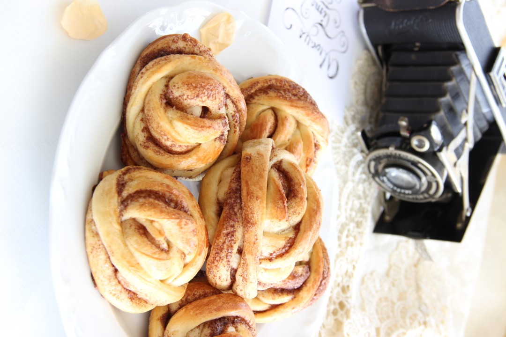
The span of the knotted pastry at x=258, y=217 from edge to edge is 7.2 cm.
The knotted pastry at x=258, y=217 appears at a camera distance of 37.5 cm.
